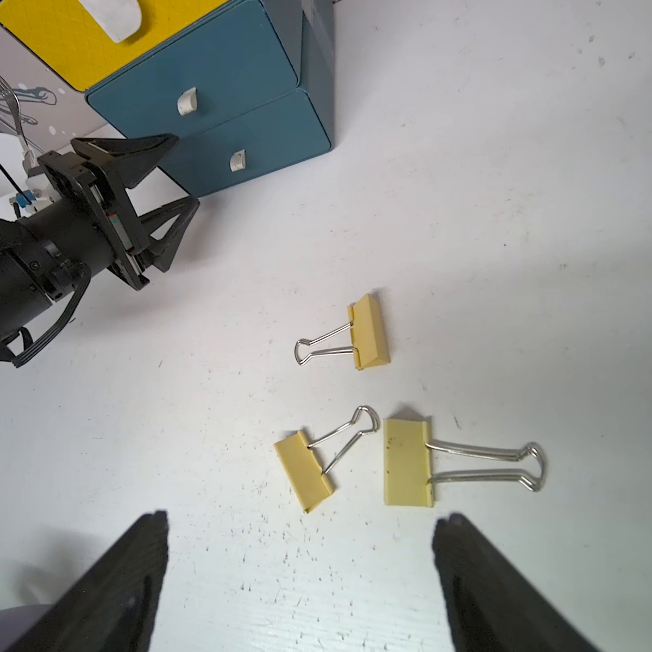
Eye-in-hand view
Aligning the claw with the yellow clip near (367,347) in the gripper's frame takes 5.2 cm to the right and 5.5 cm down.
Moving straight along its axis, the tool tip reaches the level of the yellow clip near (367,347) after 18.4 cm.
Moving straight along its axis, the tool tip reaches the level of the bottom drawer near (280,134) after 33.5 cm.
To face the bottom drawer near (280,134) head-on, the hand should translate 2.1 cm to the left and 8.2 cm up.
